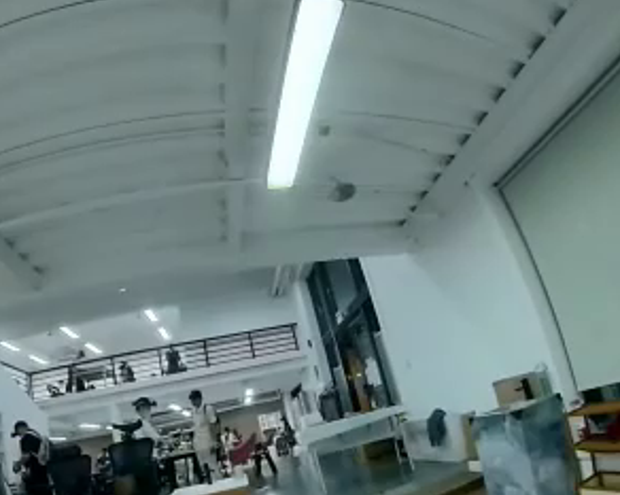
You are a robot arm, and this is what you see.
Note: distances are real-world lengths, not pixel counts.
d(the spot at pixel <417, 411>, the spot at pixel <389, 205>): 2554 millimetres.
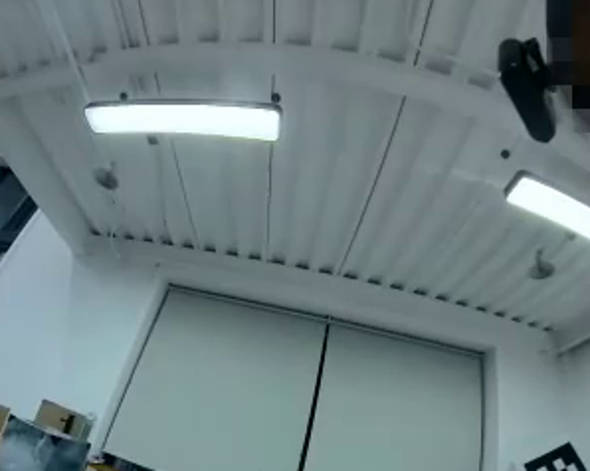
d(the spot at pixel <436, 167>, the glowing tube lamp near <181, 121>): 1617 millimetres.
